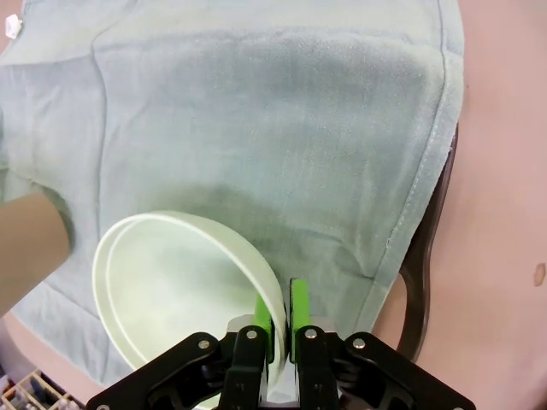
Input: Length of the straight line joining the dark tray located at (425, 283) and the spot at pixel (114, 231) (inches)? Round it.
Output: 6 inches
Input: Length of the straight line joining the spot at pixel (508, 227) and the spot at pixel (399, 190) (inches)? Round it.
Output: 3 inches
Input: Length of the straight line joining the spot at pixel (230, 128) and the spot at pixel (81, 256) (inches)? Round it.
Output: 7 inches
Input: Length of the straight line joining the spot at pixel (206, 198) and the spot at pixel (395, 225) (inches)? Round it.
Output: 4 inches
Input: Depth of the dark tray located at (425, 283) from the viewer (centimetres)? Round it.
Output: 13 centimetres
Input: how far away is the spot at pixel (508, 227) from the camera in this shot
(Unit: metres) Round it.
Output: 0.14 metres
